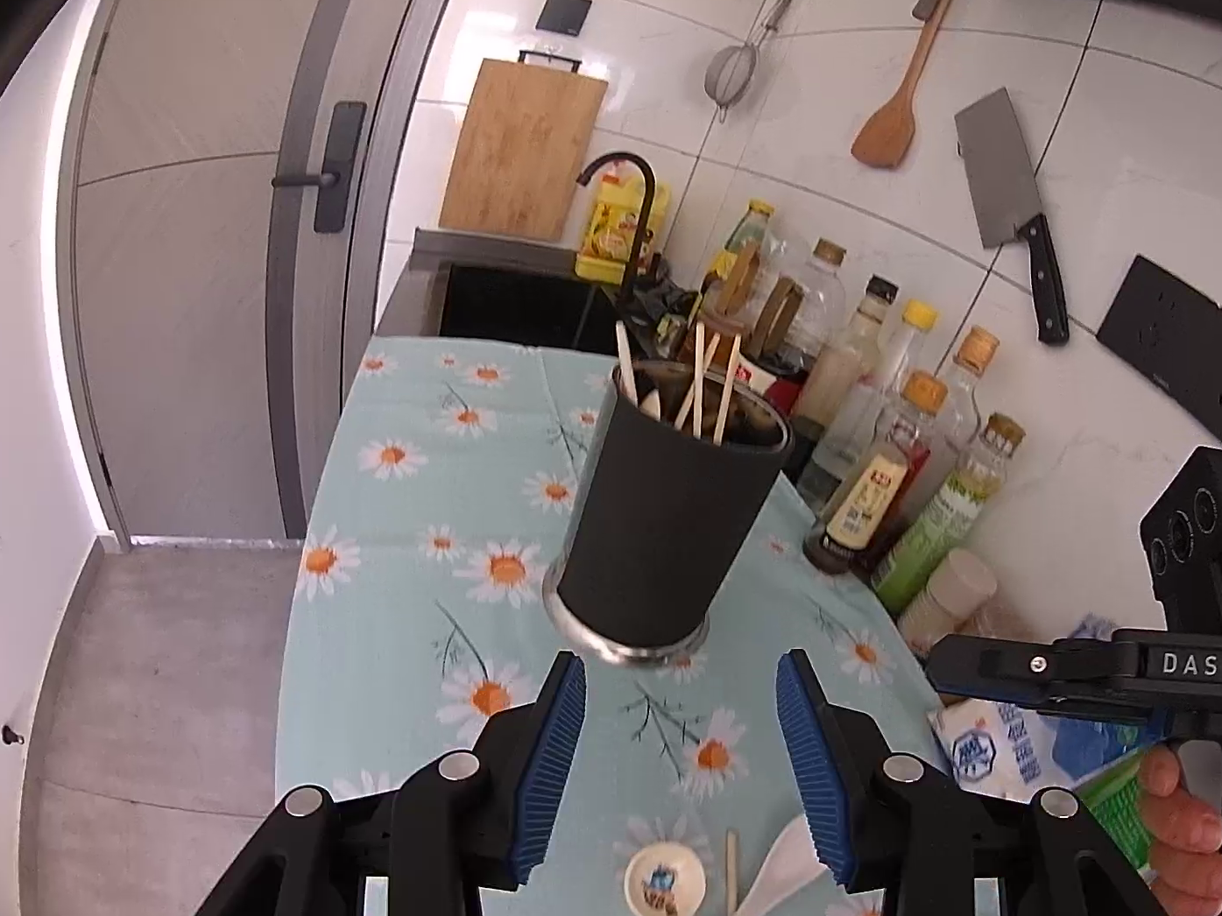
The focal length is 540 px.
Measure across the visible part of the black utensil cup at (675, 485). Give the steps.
Actual size ~ 19.5 cm
Endpoints: (618, 663), (713, 370)
Size in the image = sqrt((713 - 618)**2 + (663 - 370)**2) = 308 px
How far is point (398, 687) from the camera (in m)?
0.27
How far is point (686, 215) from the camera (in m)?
0.99
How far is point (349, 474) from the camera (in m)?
0.37
